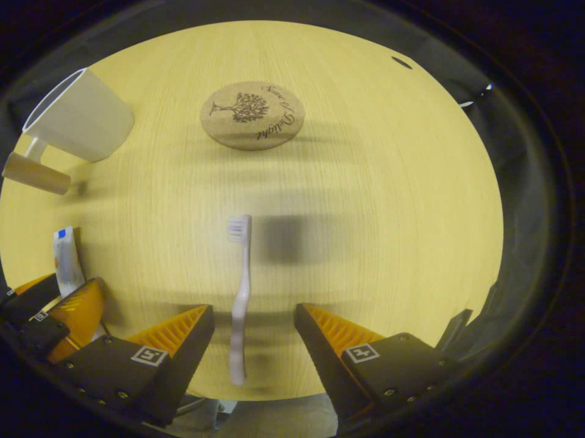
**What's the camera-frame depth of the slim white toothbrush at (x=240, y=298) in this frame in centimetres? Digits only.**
13.6

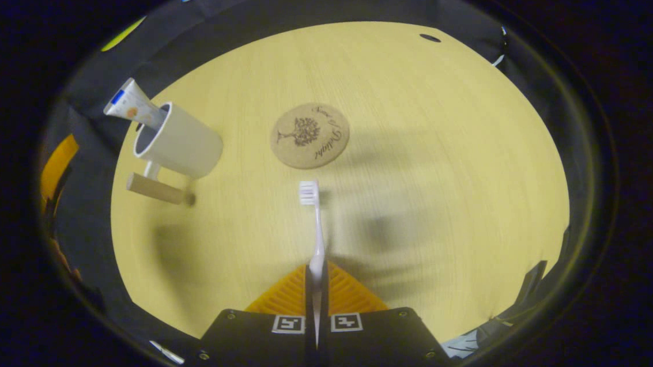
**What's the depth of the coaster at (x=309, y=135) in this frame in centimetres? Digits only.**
20.5

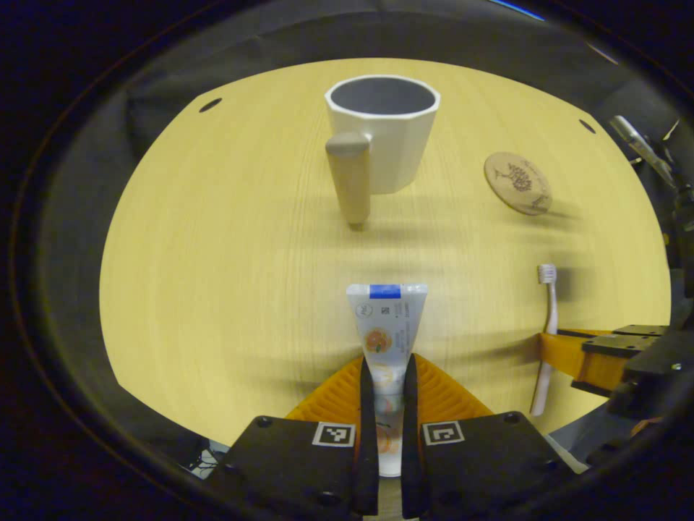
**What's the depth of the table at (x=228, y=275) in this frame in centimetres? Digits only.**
22.9

